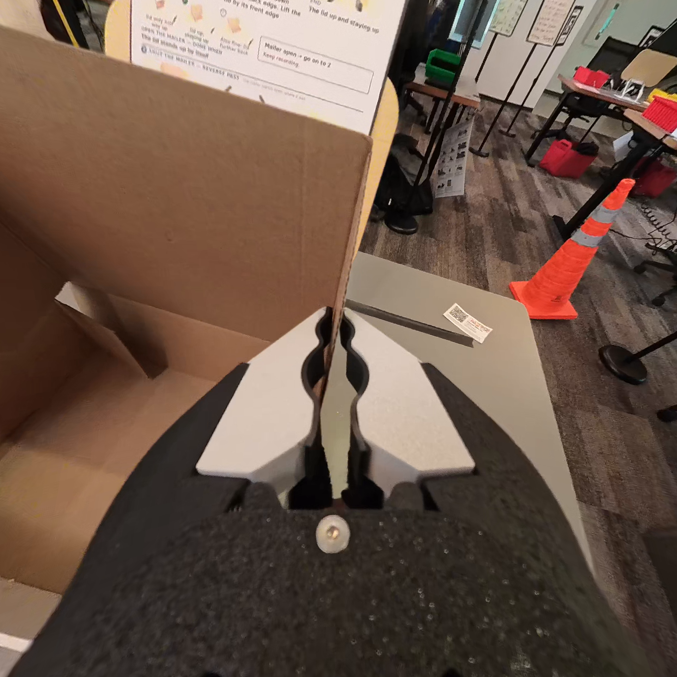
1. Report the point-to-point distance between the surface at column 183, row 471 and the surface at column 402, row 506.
48 millimeters
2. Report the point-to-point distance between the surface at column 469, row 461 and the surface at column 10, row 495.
436 millimeters
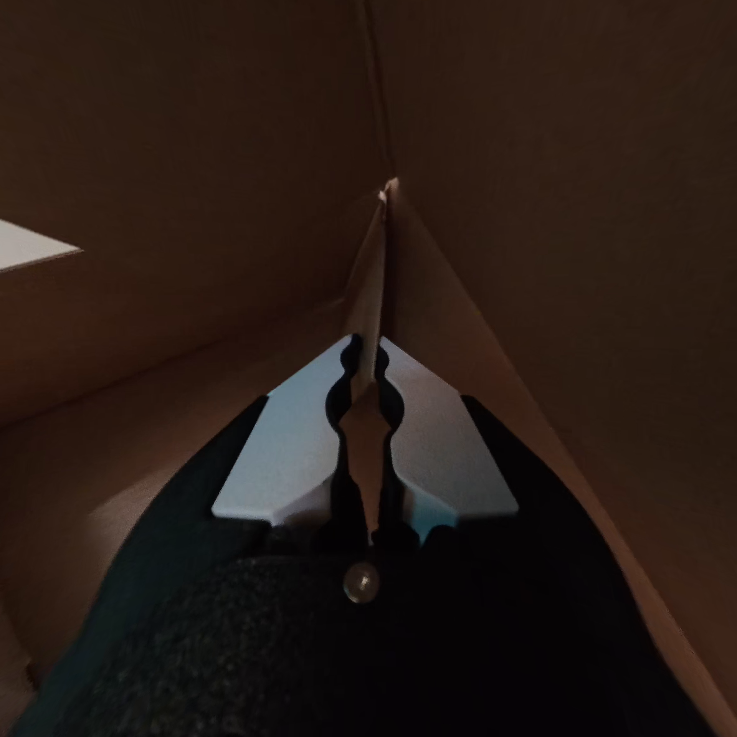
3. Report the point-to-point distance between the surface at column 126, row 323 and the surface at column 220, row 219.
67 millimeters
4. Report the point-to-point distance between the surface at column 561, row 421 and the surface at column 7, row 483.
248 millimeters
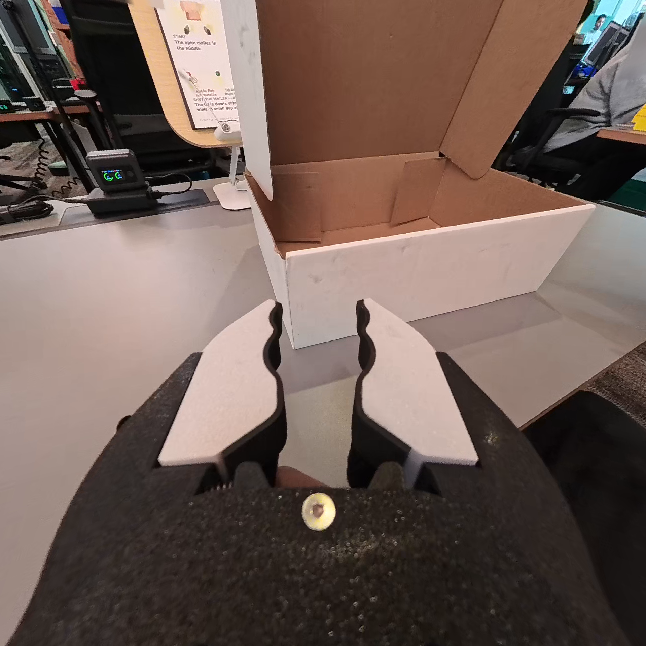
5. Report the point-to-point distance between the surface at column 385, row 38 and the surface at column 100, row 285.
443 millimeters
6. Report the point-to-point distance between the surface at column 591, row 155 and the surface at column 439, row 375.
2264 millimeters
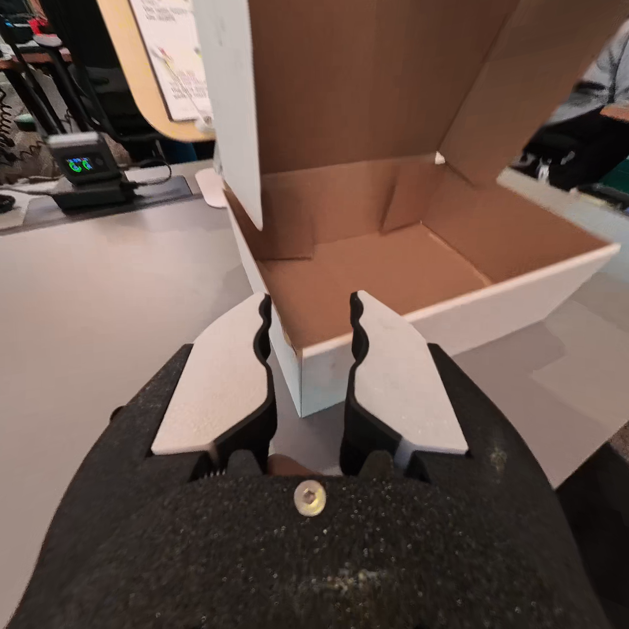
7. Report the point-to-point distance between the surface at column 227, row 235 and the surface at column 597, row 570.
551 millimeters
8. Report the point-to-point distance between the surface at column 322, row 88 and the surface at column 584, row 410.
394 millimeters
